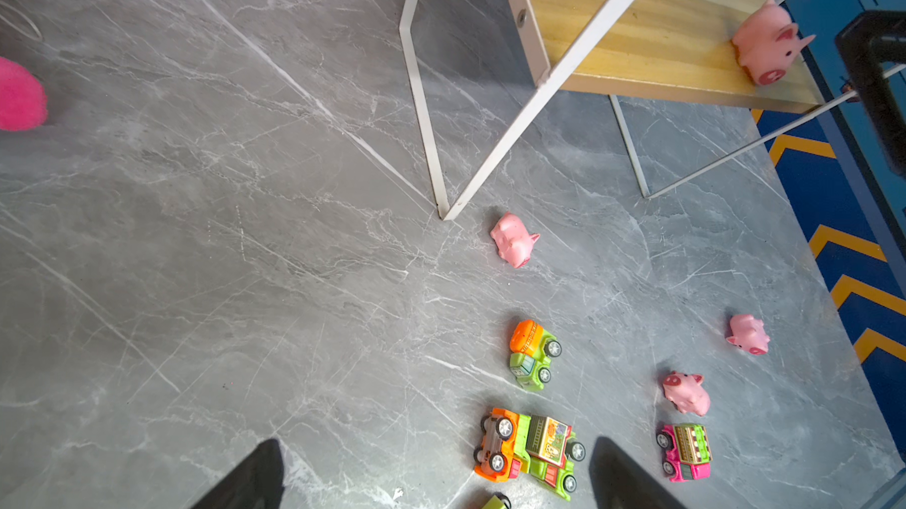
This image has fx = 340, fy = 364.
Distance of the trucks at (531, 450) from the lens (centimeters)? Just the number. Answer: 26.0
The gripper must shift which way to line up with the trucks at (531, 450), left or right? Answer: right
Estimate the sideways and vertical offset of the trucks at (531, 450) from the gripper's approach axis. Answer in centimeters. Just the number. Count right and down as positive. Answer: 7.1, 14.9
